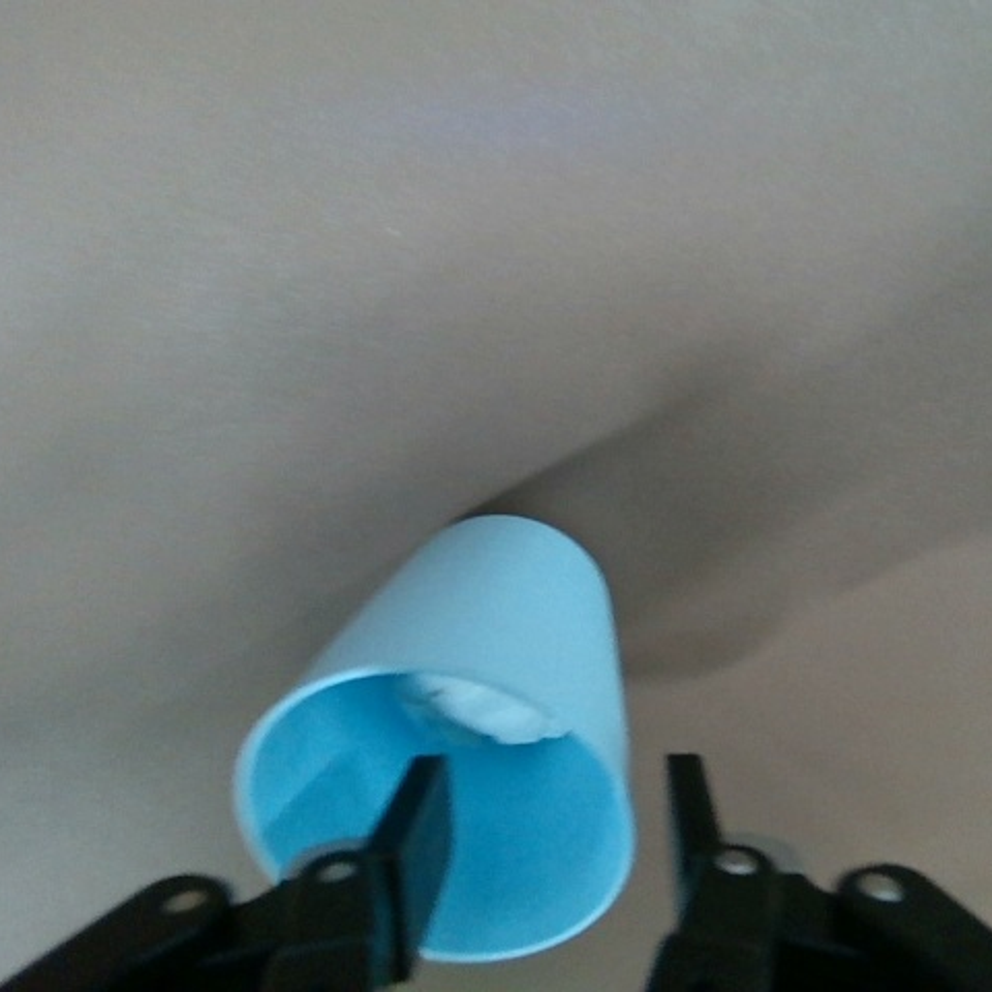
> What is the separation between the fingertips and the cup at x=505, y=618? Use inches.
Roughly 1.5 in.
